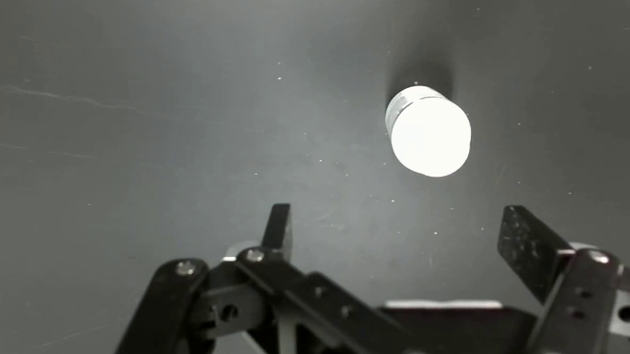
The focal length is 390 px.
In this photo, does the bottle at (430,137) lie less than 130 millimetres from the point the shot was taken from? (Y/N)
N
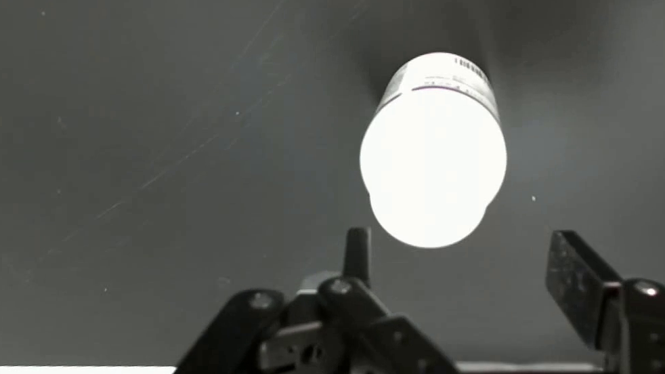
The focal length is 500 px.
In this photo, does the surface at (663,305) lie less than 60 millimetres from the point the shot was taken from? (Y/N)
N
